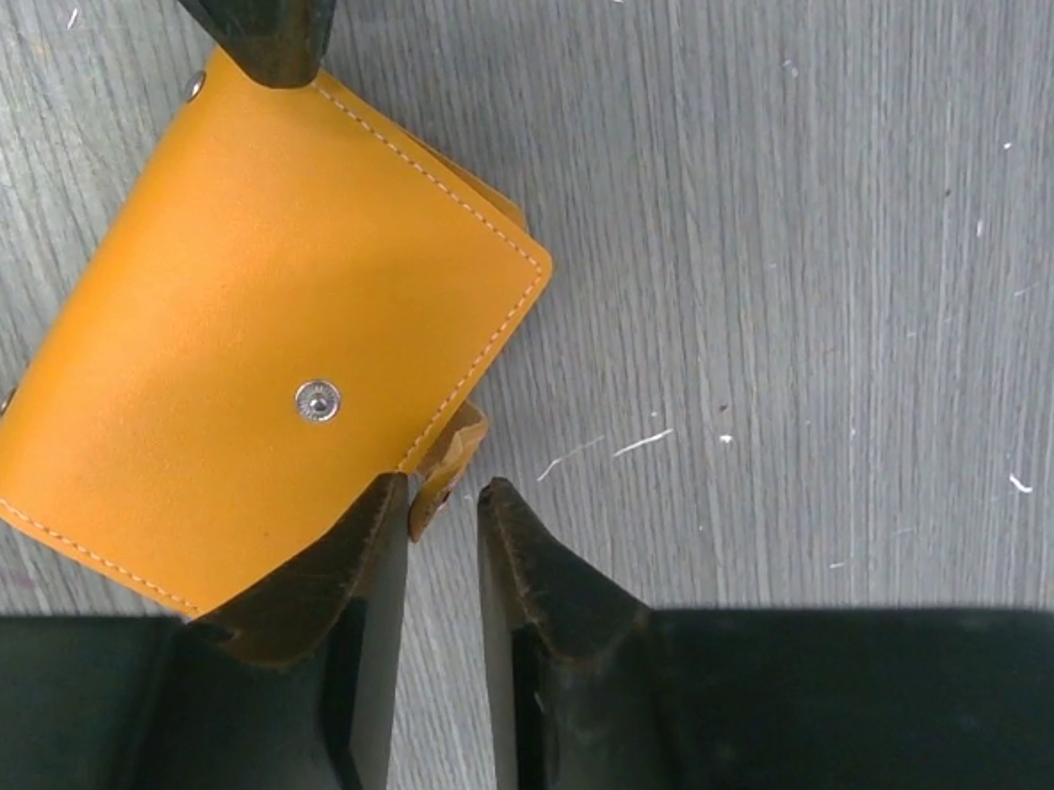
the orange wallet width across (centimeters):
8
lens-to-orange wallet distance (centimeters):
15
